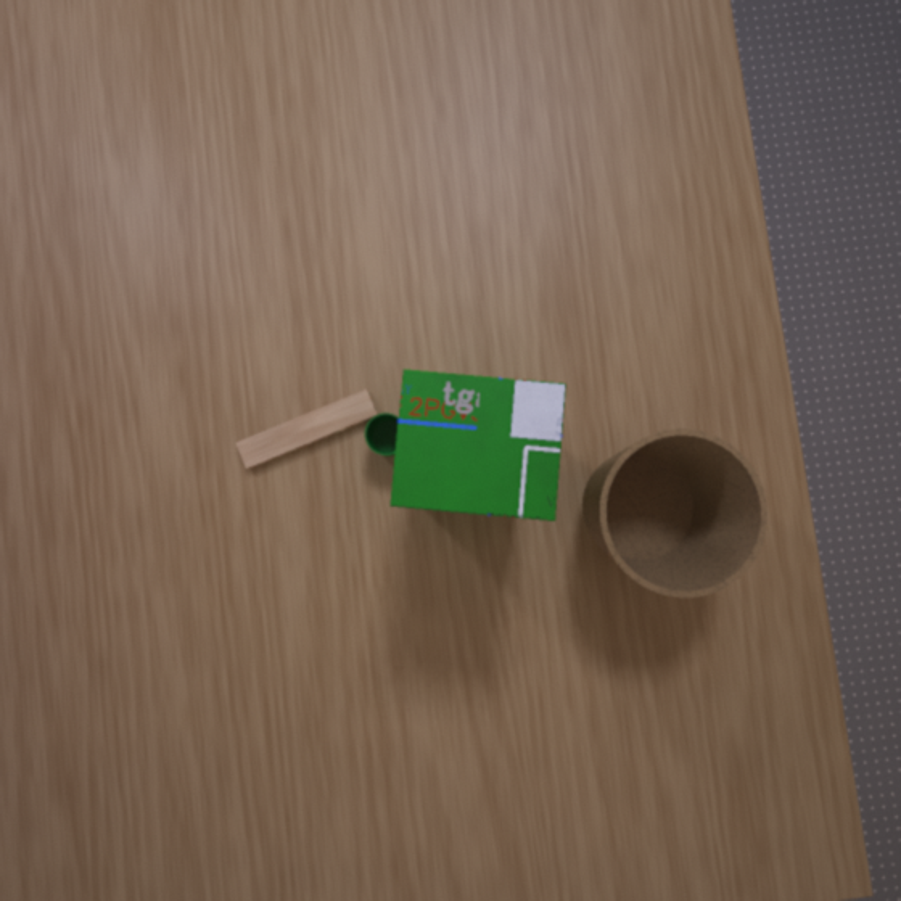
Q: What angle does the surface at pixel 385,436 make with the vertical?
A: ~90 deg.
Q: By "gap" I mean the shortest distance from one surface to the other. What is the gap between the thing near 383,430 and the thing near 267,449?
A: ~5mm.
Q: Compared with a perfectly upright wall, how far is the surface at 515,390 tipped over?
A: ~90 deg.
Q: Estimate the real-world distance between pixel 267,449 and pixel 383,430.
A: ~91mm.
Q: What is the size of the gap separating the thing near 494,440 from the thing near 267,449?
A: ~33mm.
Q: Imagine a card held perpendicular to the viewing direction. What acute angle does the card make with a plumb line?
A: ~87 deg.
